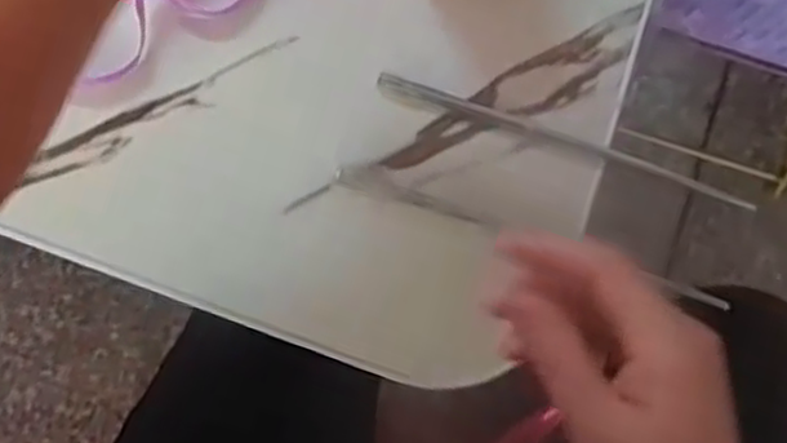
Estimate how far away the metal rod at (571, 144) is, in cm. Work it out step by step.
Endpoints: (376, 80), (754, 208)
Real size ≈ 18.7 cm
Size in pixels = √((754 − 376)² + (208 − 80)²) = 399 px
Focal length ≈ 850 px
Distance from the camera = focal length × real size / size in pixels = 850 × 18.7 / 399 = 39.8 cm
